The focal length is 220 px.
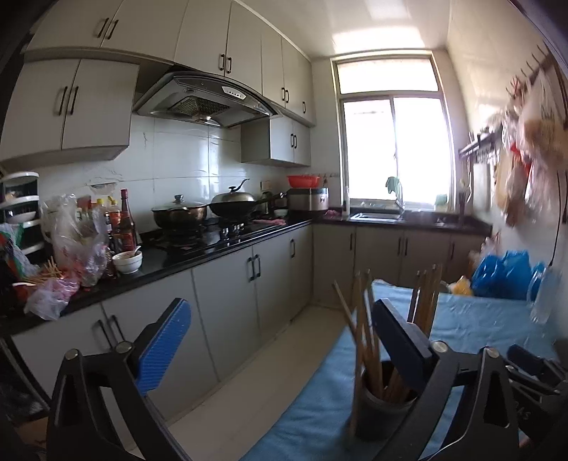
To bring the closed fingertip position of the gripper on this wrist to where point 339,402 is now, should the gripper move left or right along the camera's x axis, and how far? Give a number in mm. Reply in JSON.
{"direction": "right", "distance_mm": 87}

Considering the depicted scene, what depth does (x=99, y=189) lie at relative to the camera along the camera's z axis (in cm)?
81.5

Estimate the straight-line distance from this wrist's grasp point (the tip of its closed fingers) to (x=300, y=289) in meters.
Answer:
1.579

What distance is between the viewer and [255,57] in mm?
1158

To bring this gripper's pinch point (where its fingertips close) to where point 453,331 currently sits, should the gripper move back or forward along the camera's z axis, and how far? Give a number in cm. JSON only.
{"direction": "forward", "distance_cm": 22.9}

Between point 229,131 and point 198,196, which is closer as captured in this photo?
point 198,196

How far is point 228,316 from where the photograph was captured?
3.283 feet

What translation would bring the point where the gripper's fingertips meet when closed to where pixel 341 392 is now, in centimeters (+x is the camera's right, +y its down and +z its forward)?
(9.4, 21.2, 14.2)

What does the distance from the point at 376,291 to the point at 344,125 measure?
6.508 feet

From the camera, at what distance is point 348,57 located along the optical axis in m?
1.716

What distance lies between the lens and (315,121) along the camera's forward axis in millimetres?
2044

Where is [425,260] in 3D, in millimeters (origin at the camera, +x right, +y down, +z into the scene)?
(1024, 169, 1311)

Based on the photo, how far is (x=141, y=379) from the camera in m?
0.055

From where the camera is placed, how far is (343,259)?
1665mm

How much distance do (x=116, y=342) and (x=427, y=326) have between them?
2.713 feet

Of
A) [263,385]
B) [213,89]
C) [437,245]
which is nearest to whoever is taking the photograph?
[213,89]

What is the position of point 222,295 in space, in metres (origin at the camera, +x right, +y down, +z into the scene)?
(-0.275, 0.271, 0.957)

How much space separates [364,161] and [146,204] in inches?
77.44

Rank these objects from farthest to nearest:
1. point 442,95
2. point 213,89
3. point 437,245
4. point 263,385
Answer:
point 442,95
point 437,245
point 263,385
point 213,89

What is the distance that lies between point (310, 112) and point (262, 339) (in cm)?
206.1

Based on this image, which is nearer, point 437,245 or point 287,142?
point 437,245

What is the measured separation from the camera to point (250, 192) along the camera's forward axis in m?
1.887

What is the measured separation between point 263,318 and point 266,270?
30.9 cm

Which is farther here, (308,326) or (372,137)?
(372,137)

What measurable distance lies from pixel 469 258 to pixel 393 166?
117.0 centimetres

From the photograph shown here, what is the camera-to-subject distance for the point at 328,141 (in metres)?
2.057

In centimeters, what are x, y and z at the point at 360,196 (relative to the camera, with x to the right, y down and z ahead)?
(81.1, -41.9, 212.4)
